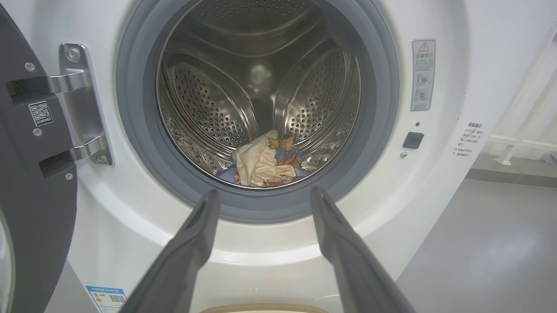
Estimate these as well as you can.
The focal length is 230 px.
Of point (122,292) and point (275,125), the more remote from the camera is point (275,125).
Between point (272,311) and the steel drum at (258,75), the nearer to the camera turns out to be point (272,311).
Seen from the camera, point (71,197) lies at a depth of 22.1 cm.
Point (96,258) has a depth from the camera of 33.0 cm.
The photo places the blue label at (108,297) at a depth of 39.0 cm.
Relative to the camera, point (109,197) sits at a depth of 28.3 cm.
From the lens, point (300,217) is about 34.6 cm away.
